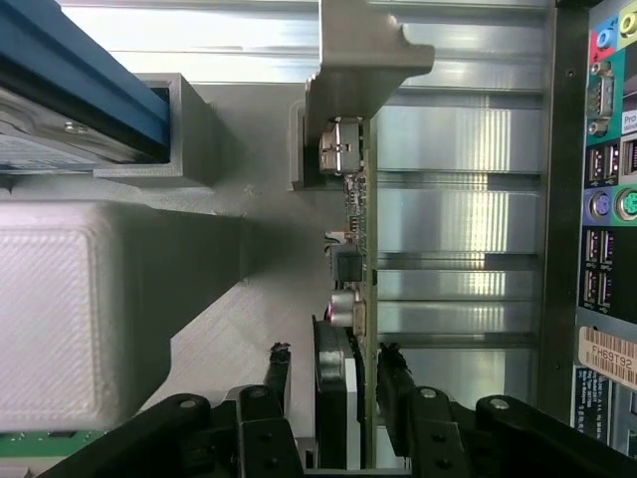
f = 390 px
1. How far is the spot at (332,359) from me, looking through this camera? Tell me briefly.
The camera is 11.7 cm from the spot at (332,359).
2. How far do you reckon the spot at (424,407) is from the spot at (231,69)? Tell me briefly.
It comes to 16.7 cm.
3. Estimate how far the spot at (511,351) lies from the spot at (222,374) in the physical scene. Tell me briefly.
14.4 cm
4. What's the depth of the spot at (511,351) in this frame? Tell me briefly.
Somewhere near 19.6 cm.
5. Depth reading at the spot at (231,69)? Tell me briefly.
Around 18.6 cm.
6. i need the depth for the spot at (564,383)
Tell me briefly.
Depth: 18.1 cm.
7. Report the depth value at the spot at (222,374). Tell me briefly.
Estimated at 18.9 cm.
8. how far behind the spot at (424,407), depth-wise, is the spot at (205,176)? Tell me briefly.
About 7.2 cm.
